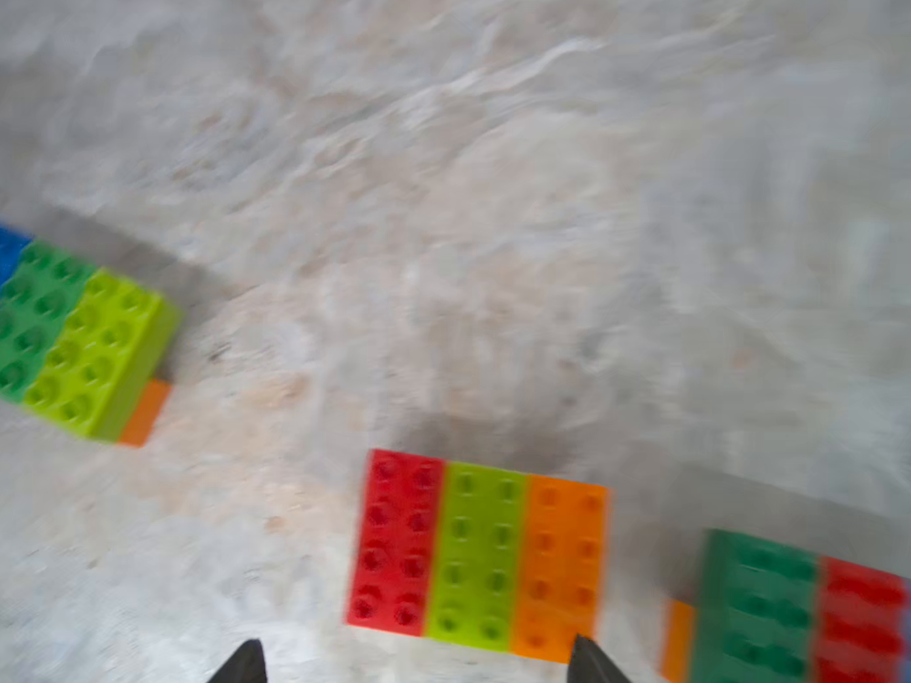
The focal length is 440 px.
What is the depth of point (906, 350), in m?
0.219
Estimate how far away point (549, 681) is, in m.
0.198
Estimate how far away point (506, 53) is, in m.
0.253
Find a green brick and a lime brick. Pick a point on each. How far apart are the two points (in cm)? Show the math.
Green brick: pixel (484, 493), depth: about 17.2 cm
Lime brick: pixel (84, 393), depth: about 18.9 cm
Gap across the image: about 17.3 cm
Depth gap = 18.9 - 17.2 = 1.7 cm
Straight-line distance = sqrt(gap across the image^2 + depth gap^2) = sqrt(17.3^2 + 1.7^2) = 17.4 cm
